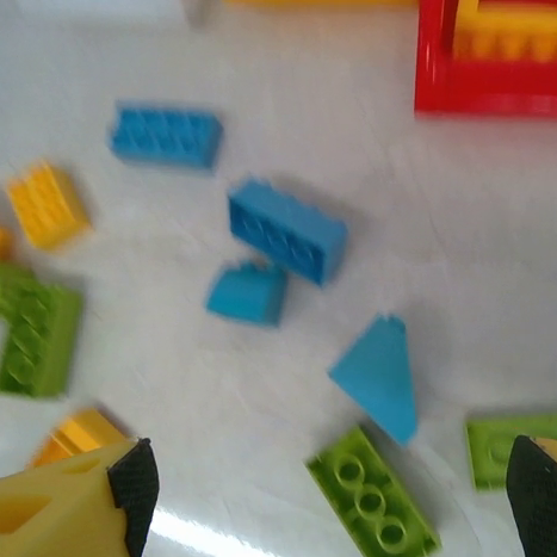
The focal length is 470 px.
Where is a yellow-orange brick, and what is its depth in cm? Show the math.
Pixel: (47, 203)
Edge pixels: (31, 169), (63, 242)
Size in the image = sqrt((63 - 31)^2 + (242 - 169)^2) = 80 px
Actual size ≈ 5.0 cm
Distance = focal length * actual size / size in the image = 470 * 5.0 / 80 = 29.4 cm
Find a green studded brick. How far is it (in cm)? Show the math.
Pixel: (36, 358)
Edge pixels: (28, 395), (52, 285)
Size in the image = sqrt((52 - 28)^2 + (395 - 285)^2) = 113 px
Actual size ≈ 6.3 cm
Distance = focal length * actual size / size in the image = 470 * 6.3 / 113 = 26.2 cm
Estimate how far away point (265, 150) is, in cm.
28.5
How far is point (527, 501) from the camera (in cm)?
8.5
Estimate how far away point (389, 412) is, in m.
0.210
